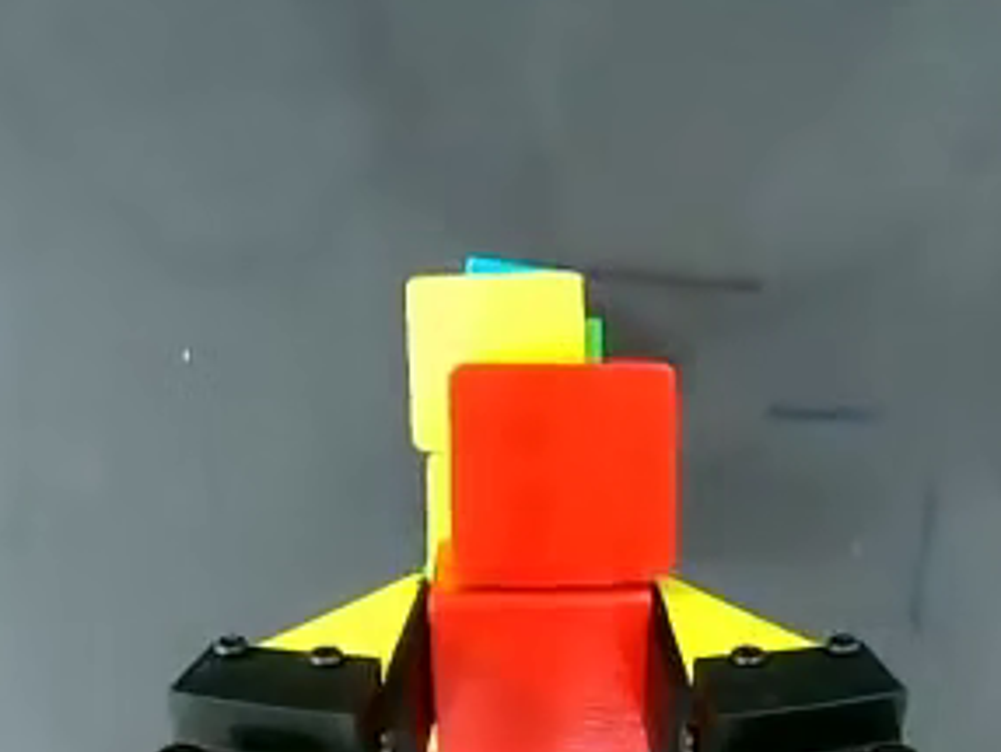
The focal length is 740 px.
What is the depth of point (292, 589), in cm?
20.8
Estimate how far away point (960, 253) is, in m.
0.217
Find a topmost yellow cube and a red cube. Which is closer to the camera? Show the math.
Topmost yellow cube: at (460, 316), depth ~ 12.6 cm
Red cube: at (561, 449), depth ~ 9.6 cm
Depths: 9.6 < 12.6
Answer: red cube
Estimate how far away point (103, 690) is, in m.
0.204
